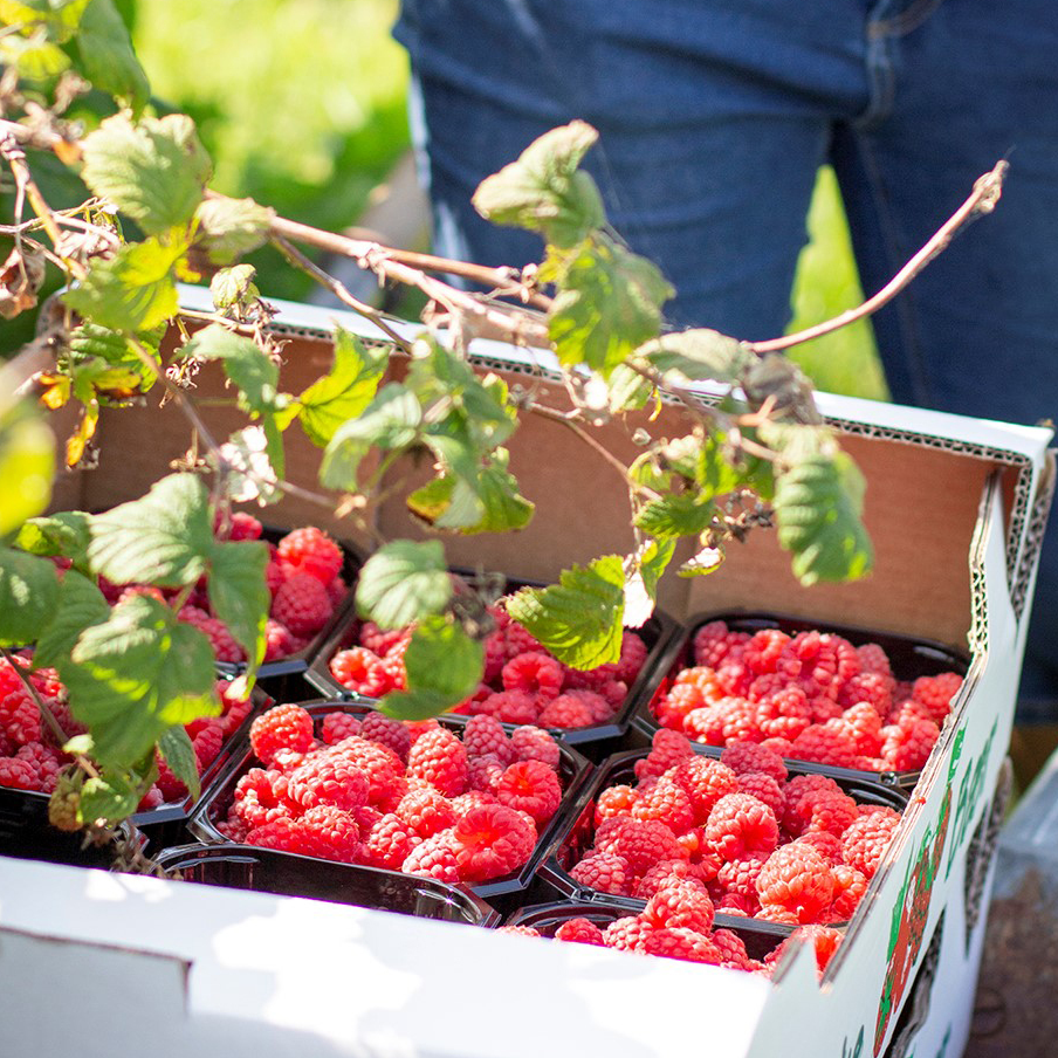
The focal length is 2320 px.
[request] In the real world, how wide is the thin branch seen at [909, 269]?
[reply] 0.005 m
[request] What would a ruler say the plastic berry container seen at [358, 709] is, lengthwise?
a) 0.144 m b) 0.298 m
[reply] a) 0.144 m
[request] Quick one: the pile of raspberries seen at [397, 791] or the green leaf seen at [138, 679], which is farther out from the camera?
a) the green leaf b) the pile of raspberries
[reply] b) the pile of raspberries
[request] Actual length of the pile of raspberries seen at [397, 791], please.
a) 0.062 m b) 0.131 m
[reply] b) 0.131 m
